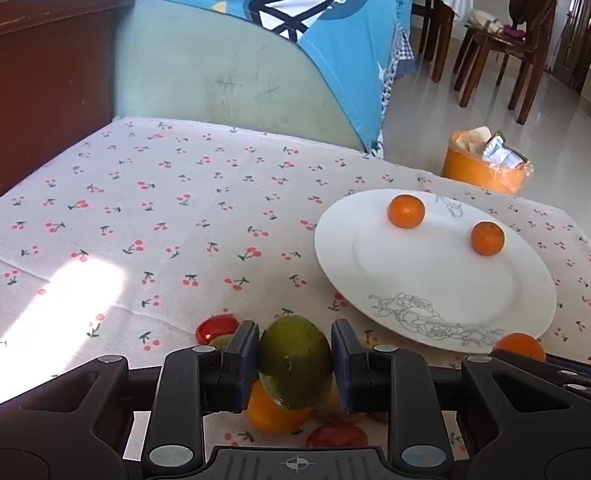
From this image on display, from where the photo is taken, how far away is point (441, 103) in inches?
80.11

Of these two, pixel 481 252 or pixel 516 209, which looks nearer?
pixel 481 252

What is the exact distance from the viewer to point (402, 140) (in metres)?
1.505

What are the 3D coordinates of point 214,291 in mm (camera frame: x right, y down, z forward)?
(-54, 35, 284)

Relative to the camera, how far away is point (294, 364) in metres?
0.132

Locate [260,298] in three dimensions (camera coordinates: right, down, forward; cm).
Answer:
(-2.4, 4.0, 28.7)

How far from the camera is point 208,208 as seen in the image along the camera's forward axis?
36.5cm

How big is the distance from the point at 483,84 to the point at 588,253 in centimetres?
271.1

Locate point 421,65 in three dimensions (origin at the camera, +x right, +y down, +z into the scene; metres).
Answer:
(0.868, -1.198, 2.716)

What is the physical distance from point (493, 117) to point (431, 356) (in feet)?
7.019

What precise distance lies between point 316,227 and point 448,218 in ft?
0.462

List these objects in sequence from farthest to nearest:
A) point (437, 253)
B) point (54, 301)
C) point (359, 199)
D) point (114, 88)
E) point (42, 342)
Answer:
point (114, 88) > point (359, 199) > point (437, 253) > point (54, 301) > point (42, 342)

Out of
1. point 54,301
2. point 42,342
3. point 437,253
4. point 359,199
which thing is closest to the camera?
point 42,342

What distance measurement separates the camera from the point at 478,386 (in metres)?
0.082

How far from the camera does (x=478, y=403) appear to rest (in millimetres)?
80

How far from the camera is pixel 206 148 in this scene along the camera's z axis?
0.456 m

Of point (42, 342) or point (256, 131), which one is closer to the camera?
point (42, 342)

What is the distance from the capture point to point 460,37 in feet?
9.754

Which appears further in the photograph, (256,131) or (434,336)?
(256,131)

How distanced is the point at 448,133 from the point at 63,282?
1.699 metres

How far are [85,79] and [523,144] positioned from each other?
190.7cm

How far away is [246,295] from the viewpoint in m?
0.288

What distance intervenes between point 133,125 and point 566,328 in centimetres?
49.8
